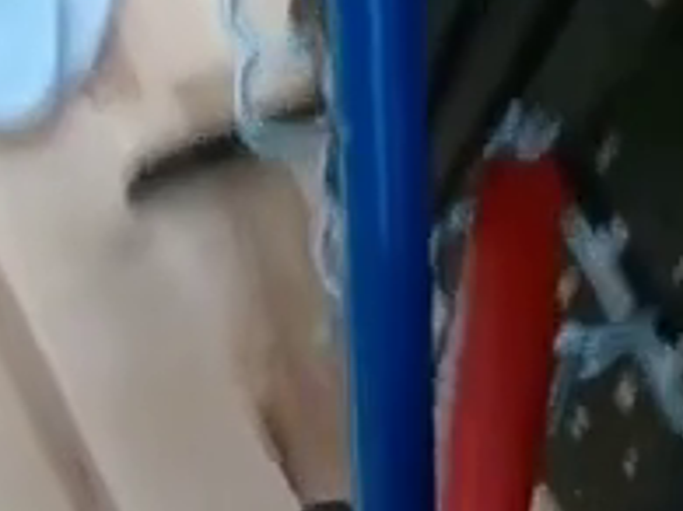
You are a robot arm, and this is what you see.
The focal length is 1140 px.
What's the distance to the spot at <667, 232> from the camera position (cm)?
~20 centimetres
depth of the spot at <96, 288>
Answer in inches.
~12 inches
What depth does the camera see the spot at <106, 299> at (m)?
~0.31 metres
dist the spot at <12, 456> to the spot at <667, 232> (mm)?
~179 millimetres
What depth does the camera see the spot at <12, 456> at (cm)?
~29 centimetres
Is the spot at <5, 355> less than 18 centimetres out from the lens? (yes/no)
no
